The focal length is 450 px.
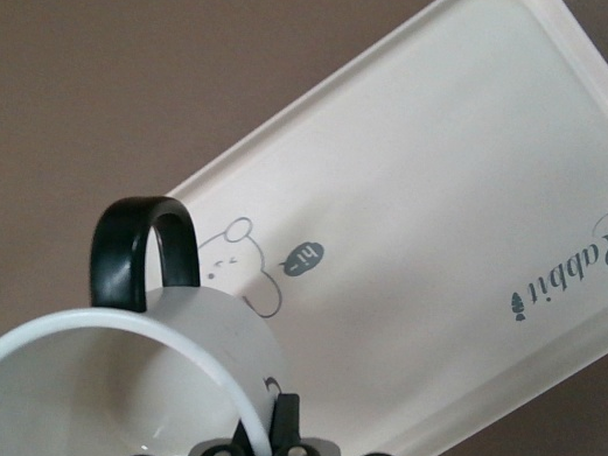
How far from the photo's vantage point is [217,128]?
0.944 feet

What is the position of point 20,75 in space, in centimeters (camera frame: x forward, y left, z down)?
(30.2, 18.9, -10.2)

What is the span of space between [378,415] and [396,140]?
0.17 m

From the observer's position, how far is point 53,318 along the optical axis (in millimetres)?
118

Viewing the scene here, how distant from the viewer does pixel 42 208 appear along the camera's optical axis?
299mm

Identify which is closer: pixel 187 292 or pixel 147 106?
pixel 187 292

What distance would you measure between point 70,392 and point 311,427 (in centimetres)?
15.7

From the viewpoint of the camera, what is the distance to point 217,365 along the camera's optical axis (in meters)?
0.12

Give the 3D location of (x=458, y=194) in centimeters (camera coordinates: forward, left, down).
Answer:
(27.1, -9.2, -2.0)

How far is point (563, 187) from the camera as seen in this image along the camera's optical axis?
0.869ft

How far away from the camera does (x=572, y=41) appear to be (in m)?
0.26

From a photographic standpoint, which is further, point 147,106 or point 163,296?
point 147,106

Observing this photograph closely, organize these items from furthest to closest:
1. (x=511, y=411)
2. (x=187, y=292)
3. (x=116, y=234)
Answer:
1. (x=511, y=411)
2. (x=187, y=292)
3. (x=116, y=234)

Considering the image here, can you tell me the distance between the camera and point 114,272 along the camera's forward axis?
4.94 inches

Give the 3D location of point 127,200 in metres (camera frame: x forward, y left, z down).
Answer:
(0.141, 0.055, -0.009)

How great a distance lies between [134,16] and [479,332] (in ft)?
0.96

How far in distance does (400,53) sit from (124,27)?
177 mm

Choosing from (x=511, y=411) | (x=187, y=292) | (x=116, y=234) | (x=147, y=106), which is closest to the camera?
(x=116, y=234)

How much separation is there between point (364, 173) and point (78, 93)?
0.19 metres

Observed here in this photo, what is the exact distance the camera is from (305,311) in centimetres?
27.8

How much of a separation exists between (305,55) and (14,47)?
0.639 ft

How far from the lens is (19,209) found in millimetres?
301
